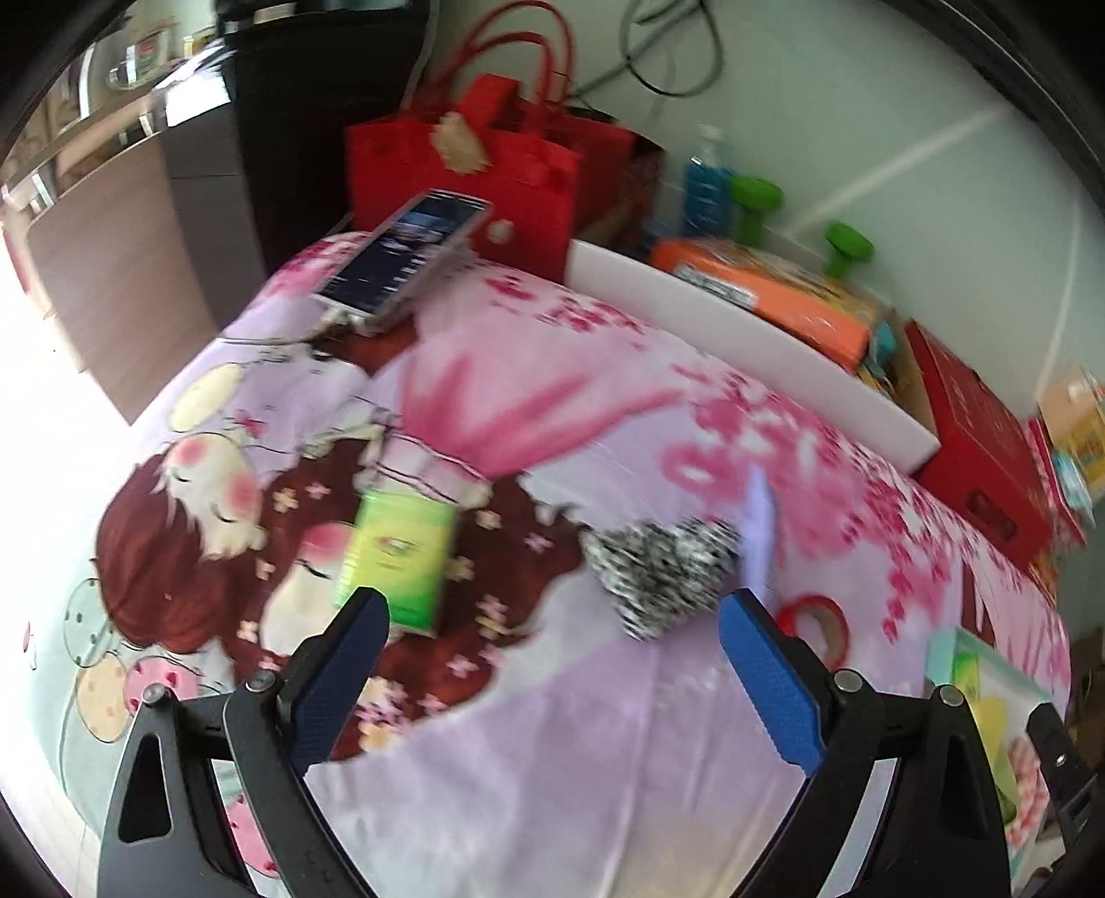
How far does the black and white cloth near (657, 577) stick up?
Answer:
about 49 millimetres
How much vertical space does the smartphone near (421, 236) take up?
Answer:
about 53 millimetres
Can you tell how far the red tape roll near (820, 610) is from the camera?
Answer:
about 214 millimetres
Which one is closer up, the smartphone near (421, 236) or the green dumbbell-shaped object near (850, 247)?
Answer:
the smartphone
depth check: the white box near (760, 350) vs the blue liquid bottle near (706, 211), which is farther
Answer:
the blue liquid bottle
